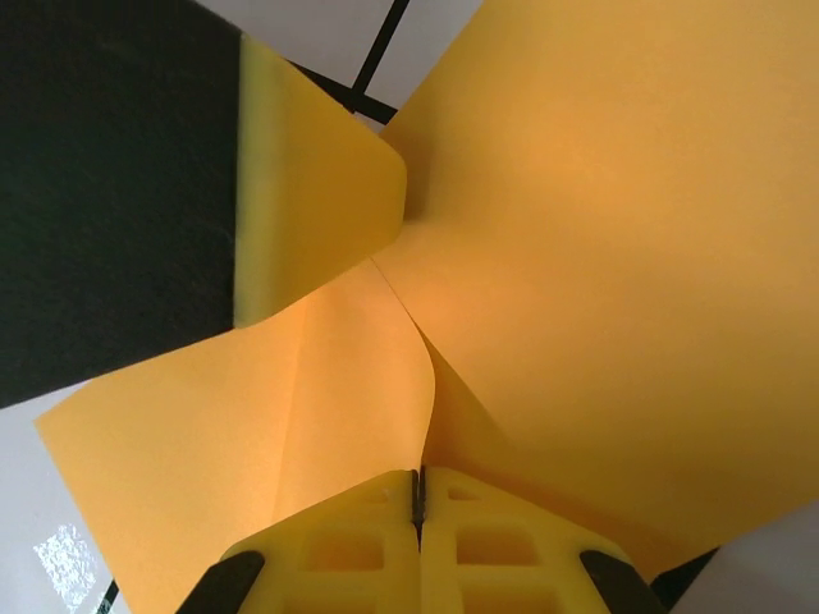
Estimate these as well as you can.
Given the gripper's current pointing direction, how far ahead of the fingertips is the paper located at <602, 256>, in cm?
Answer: 1.1 centimeters or so.
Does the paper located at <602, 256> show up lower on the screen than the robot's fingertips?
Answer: No.
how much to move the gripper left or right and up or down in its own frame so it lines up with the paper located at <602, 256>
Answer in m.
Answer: The in-plane displacement from the gripper axis to the paper located at <602, 256> amounts to 0.030 meters to the right and 0.043 meters up.
